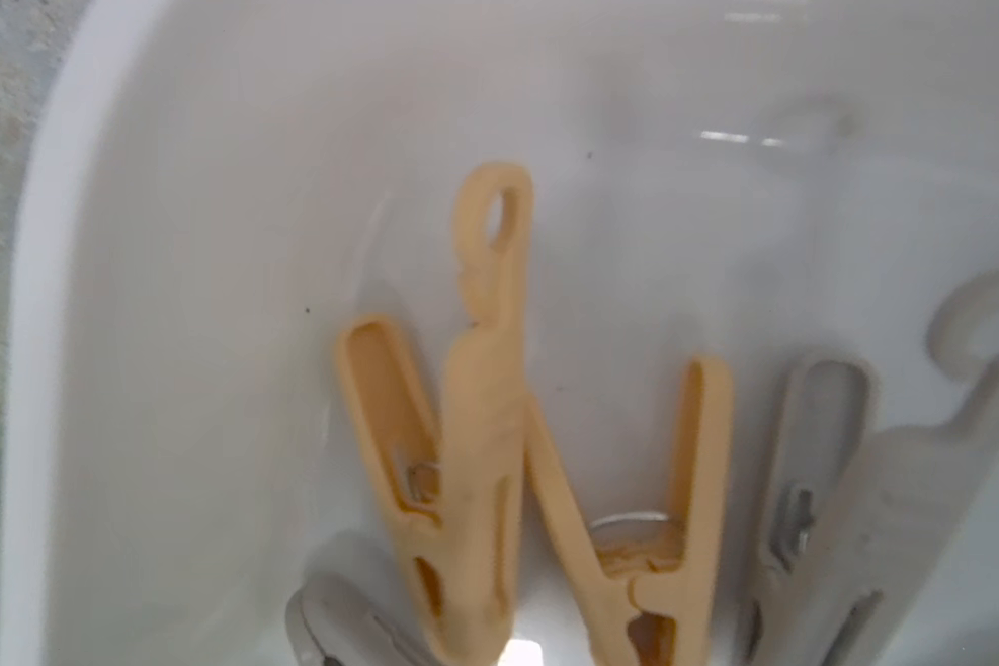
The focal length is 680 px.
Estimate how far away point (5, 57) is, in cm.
13.0
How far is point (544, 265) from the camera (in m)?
0.114
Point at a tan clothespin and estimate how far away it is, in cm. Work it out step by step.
Location: (642, 584)
Edges: (550, 537), (718, 549)
Apparent size = √((718 − 550)² + (549 − 537)²) = 168 px
Real size ≈ 2.6 cm
Distance from the camera = focal length × real size / apparent size = 680 × 2.6 / 168 = 10.5 cm
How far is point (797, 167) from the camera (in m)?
0.100
